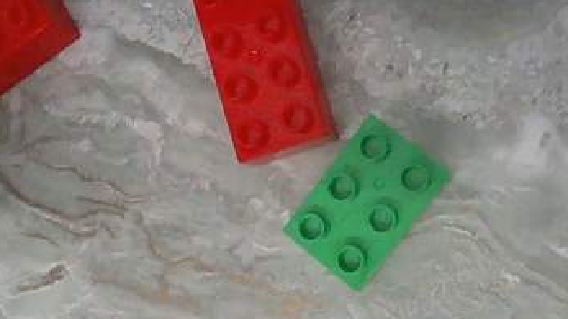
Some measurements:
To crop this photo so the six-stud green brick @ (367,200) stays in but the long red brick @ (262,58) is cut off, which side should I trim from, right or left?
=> left
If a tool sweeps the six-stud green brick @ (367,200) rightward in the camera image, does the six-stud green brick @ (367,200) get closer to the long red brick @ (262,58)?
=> no
